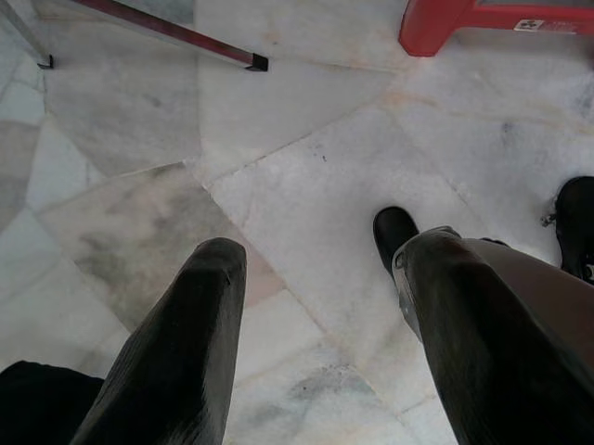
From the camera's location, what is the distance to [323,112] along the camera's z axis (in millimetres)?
620

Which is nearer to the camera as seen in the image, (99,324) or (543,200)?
(543,200)

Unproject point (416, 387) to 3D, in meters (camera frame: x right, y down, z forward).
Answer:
(0.194, 0.278, 0.636)

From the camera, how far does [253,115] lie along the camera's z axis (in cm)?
63.4

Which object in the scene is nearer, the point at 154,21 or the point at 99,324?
the point at 154,21

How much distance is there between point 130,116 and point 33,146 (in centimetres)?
20.9

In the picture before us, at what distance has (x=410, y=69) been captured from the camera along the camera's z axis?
0.60 meters

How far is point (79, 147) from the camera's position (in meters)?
0.69

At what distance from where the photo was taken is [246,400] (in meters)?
0.68

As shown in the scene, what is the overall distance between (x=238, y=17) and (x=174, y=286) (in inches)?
26.17

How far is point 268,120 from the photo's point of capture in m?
0.63

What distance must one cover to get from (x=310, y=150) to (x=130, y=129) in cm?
32.7

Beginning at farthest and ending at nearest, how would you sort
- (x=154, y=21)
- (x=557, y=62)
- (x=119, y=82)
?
(x=119, y=82)
(x=557, y=62)
(x=154, y=21)

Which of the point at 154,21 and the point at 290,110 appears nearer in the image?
the point at 154,21

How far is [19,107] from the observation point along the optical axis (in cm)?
70.0

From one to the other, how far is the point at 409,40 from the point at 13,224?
79.8cm

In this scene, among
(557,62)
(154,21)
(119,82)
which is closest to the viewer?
(154,21)

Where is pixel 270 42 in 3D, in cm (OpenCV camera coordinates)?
(-5.3, -30.3, 62.2)

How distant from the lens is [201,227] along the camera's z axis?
66.3 cm

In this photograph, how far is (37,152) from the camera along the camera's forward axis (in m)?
0.70

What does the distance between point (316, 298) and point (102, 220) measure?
1.378ft

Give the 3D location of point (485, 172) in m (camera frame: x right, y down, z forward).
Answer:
(0.293, -0.081, 0.596)

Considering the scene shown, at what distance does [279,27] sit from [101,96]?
34.2cm
